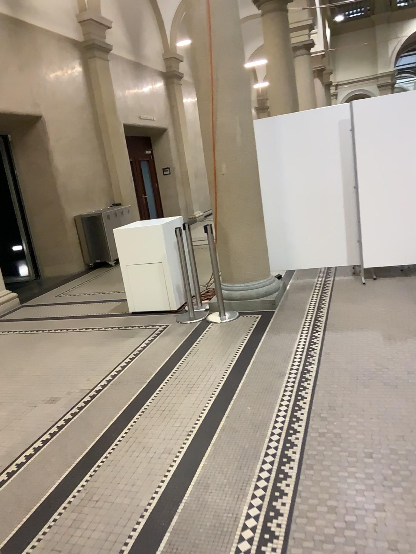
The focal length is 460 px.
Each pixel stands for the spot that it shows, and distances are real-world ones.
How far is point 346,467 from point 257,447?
0.47 metres

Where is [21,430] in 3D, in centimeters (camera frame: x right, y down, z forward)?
(-121, 104, 301)

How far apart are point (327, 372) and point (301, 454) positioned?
0.94 meters

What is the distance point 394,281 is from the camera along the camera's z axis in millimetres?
4992

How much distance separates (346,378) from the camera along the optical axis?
307 centimetres

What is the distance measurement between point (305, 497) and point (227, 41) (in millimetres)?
3897

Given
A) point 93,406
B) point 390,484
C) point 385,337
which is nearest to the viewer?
point 390,484

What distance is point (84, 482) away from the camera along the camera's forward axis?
2.40 meters

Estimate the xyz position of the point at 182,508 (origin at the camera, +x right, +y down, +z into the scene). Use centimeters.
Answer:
(-11, 109, 211)

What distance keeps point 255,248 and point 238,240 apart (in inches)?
8.2

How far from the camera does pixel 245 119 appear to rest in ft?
14.9

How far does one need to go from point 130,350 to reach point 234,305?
1.30m

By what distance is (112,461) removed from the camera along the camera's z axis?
8.34 feet

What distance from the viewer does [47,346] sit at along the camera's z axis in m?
4.58

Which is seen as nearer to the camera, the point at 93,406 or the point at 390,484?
the point at 390,484

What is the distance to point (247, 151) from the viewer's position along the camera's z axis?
4.56 meters

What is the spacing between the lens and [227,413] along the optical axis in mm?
2861

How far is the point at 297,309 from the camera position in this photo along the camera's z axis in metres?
4.59

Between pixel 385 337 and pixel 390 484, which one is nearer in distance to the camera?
pixel 390 484

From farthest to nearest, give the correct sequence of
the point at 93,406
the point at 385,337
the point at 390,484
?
the point at 385,337 → the point at 93,406 → the point at 390,484

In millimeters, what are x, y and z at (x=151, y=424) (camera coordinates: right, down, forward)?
(-343, 952, 2865)

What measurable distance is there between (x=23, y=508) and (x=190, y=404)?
114 cm

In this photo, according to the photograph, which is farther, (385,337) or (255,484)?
(385,337)
